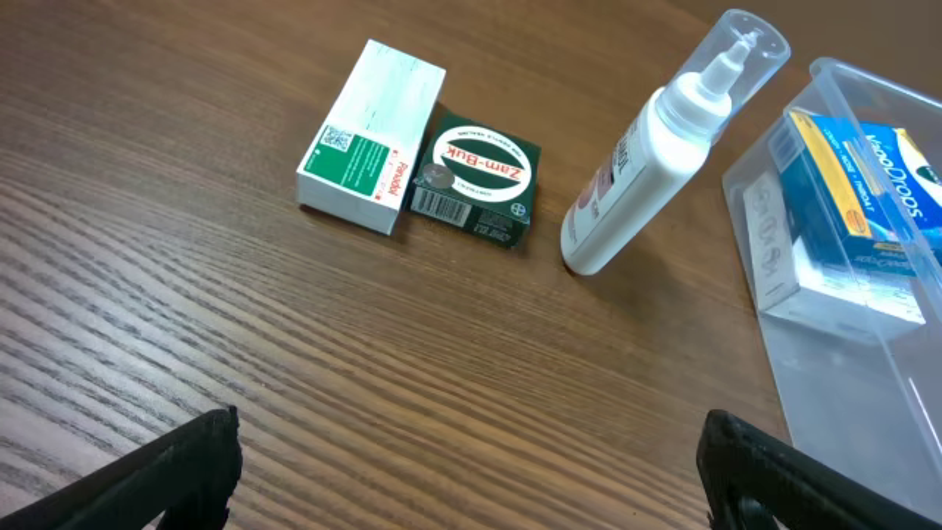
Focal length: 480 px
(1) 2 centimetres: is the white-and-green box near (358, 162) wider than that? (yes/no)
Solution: Yes
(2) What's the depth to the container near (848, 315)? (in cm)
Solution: 23.6 centimetres from the camera.
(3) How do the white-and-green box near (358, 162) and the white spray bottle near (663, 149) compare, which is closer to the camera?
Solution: The closer one is the white spray bottle.
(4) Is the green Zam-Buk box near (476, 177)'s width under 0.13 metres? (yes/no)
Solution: Yes
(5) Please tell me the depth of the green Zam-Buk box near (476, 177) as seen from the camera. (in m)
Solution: Its depth is about 0.257 metres.
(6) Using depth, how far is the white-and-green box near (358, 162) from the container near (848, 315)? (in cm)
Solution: Approximately 25.6 centimetres.
